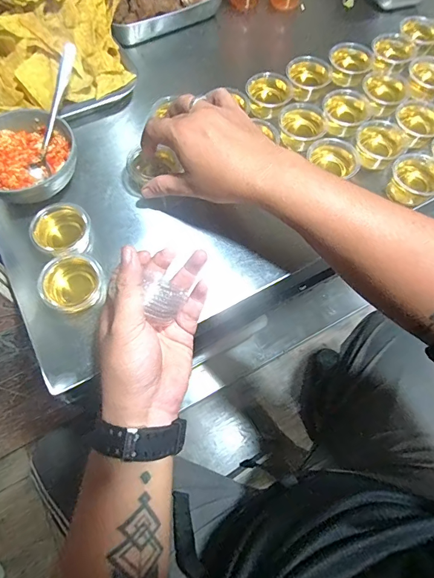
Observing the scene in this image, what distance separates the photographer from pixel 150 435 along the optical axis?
0.291 m

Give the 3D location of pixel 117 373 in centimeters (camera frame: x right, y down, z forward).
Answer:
(-7.5, 6.3, 28.0)

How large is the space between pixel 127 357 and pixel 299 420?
3.254ft

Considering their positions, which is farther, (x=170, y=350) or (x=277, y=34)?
(x=277, y=34)

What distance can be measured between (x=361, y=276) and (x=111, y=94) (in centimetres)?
36.6

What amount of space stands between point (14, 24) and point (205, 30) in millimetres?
287

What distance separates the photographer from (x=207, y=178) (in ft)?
1.109

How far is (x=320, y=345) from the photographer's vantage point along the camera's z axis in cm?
125.4

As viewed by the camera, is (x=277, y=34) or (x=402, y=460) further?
(x=277, y=34)

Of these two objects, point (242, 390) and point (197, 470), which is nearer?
point (197, 470)

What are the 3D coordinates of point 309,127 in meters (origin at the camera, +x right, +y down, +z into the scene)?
(0.117, -0.206, 0.471)

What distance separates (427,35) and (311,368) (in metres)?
0.895

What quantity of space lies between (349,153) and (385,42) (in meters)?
0.221

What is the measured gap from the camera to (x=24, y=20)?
1.406 ft

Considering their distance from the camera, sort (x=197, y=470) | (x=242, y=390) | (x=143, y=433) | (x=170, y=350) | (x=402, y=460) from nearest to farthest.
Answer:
1. (x=143, y=433)
2. (x=170, y=350)
3. (x=402, y=460)
4. (x=197, y=470)
5. (x=242, y=390)

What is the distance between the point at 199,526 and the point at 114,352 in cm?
34.5

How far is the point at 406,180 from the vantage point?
17.44 inches

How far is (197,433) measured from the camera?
3.568 ft

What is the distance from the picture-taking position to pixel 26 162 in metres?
0.394

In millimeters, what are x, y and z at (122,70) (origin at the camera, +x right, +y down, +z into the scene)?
(-120, -277, 457)

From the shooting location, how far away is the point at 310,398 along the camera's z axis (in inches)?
46.50

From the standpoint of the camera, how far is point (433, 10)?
62.8 cm

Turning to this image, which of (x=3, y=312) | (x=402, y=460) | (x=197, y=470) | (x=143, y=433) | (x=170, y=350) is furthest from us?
(x=197, y=470)
